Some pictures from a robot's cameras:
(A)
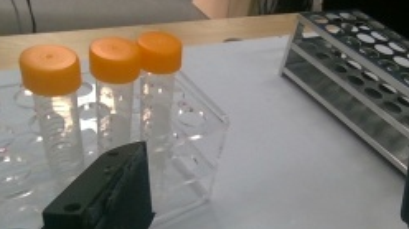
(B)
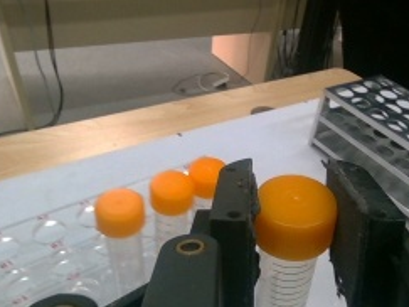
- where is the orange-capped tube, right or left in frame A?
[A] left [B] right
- A
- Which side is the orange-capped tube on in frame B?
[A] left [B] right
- B
